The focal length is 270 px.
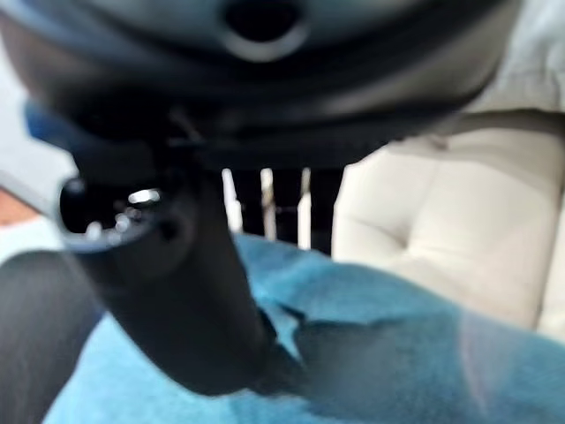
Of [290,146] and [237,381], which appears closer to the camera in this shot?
[290,146]

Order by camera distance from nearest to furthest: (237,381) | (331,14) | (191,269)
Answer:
(331,14)
(191,269)
(237,381)

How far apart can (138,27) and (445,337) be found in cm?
11.0

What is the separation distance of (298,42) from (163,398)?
0.411ft

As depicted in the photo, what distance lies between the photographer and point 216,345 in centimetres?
7.0

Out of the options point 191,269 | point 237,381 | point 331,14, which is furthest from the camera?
point 237,381

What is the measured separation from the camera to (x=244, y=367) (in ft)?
0.256

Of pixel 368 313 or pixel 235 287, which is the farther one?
pixel 368 313

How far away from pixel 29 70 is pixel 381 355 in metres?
0.110

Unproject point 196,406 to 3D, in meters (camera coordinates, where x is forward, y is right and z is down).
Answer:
(0.099, -0.032, 0.069)

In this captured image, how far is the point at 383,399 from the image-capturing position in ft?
0.291

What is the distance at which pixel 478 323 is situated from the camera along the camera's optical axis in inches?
3.53

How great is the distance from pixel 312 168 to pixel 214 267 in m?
0.032

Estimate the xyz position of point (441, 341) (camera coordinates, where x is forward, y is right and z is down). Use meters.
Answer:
(0.087, 0.052, 0.039)

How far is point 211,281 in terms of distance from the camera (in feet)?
0.204

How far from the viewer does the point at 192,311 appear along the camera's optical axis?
0.062 m

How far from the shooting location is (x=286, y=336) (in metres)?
0.095

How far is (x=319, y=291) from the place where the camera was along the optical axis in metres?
0.098

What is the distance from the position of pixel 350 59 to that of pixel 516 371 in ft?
0.356

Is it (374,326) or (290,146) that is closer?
(290,146)

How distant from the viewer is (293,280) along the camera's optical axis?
3.82 inches

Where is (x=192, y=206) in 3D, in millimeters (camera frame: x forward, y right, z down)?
(55, -19, -3)
